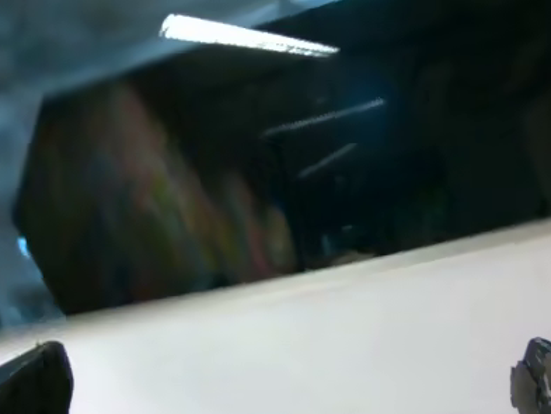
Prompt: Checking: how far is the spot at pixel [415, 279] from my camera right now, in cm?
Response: 62.4 cm.

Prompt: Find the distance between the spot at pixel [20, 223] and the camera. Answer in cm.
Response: 92.3 cm.

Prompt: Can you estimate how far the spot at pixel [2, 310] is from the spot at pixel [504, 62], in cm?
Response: 99.6 cm.

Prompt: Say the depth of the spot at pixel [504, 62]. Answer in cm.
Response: 70.2 cm.

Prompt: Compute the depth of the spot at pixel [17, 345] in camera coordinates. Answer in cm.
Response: 78.9 cm.

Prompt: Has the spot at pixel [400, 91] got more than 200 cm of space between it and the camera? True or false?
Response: False.

